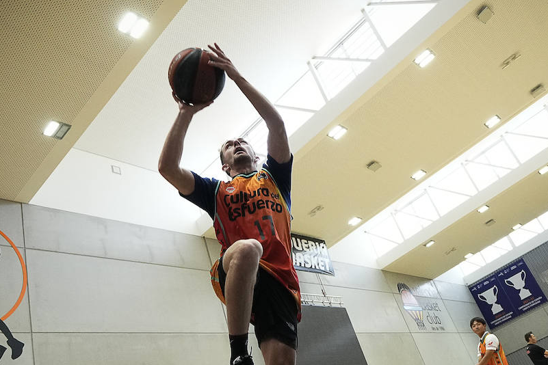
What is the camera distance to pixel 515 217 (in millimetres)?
15285

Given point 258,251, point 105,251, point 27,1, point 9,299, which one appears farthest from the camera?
point 105,251

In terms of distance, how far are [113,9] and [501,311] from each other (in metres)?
18.1

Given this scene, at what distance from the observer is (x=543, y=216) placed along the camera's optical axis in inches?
691

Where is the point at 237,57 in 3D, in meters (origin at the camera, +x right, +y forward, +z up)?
(-0.64, 9.27, 2.24)

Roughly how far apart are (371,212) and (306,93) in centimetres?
384

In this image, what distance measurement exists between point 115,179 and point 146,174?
777mm

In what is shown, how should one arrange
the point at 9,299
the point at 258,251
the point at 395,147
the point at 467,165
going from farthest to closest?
the point at 467,165 → the point at 395,147 → the point at 9,299 → the point at 258,251

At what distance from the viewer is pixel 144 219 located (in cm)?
960

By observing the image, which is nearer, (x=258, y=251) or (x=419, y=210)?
(x=258, y=251)

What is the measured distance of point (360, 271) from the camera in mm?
14365

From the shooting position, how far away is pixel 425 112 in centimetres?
953

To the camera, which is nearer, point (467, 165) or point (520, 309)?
point (467, 165)

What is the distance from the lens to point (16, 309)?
693 centimetres

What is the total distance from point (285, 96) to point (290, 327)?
28.2 feet

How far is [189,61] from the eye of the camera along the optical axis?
2.65 metres

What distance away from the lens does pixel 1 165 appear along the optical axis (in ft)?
23.9

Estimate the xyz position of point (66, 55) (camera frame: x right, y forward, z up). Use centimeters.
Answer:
(-236, 604, 144)

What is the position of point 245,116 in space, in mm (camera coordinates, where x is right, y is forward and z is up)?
(-562, 10343, 1325)

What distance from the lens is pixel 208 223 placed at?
33.7 ft

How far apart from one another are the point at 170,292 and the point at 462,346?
39.5 ft

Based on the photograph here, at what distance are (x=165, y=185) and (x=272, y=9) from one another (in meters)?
4.09

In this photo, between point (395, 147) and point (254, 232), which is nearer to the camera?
point (254, 232)
